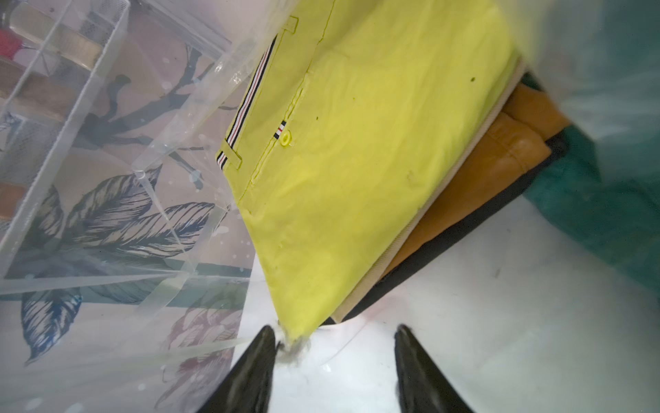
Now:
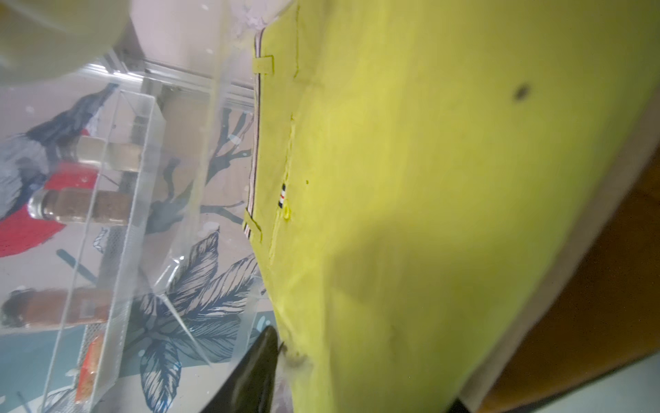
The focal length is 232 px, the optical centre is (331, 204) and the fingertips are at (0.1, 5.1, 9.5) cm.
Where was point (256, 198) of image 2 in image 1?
[243, 130]
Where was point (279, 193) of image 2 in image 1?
[276, 127]
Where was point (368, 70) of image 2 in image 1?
[402, 56]
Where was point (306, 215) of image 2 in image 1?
[310, 141]
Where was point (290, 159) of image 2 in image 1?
[297, 101]
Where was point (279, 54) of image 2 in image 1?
[305, 19]
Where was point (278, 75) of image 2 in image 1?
[298, 35]
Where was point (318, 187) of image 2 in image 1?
[329, 122]
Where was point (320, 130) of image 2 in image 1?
[340, 84]
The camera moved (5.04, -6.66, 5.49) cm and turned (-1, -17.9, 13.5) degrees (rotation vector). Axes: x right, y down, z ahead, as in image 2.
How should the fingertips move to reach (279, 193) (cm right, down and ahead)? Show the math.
Same point in image 1: (276, 127)
Lens distortion: small, but non-square pixels can throw off triangulation
Estimated depth ≈ 20.3 cm
Right of the camera = (x - centre x) * depth / focal length = (279 - 331) * 20.3 / 232 = -4.6 cm
Down from the camera = (y - centre y) * depth / focal length = (193 - 204) * 20.3 / 232 = -1.0 cm
Offset = (right, down, depth) - fingertips = (-4.6, -1.0, 20.3) - (0.1, 5.1, 9.5) = (-4.7, -6.1, 10.8) cm
Between the fingers? no
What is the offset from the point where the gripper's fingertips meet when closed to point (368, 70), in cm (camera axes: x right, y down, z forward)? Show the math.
Same point in image 1: (402, 56)
Lens distortion: small, but non-square pixels can throw off triangulation
Estimated depth ≈ 8.9 cm
Right of the camera ≈ 1.4 cm
Down from the camera ≈ -4.8 cm
Offset = (right, down, depth) - fingertips = (1.4, -4.8, 8.9) - (0.1, 5.1, 9.5) = (1.3, -9.9, -0.6) cm
Between the fingers? no
